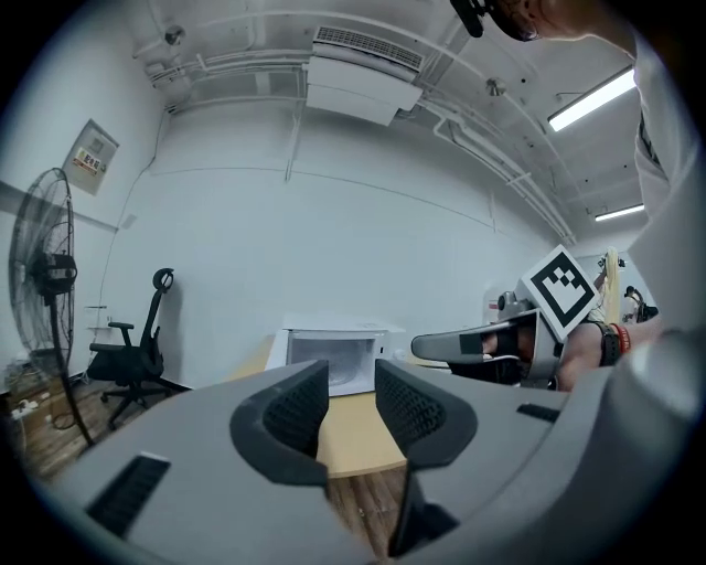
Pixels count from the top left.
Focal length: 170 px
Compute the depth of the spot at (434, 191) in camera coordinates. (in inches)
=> approx. 69.3 inches
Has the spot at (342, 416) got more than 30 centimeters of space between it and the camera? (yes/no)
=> yes
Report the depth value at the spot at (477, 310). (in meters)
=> approx. 1.816 meters
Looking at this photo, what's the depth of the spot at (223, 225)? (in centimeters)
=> approx. 119.2 centimeters
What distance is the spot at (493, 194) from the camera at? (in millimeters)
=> approx. 2123 millimeters
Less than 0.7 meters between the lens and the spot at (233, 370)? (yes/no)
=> no
